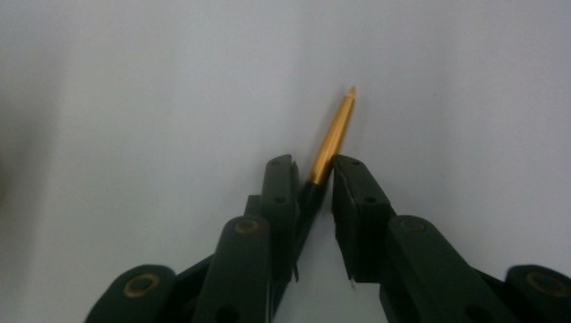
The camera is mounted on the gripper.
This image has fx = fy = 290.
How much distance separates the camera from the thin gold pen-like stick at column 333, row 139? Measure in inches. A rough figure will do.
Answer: Estimated at 4 in.
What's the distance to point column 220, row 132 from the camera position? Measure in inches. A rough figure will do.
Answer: That's 4 in.
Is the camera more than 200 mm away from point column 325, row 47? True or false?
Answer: False
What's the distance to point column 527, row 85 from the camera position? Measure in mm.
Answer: That's 119 mm.
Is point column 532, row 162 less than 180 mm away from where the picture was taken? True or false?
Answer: True
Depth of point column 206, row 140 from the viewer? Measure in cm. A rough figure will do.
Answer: It's 11 cm away.
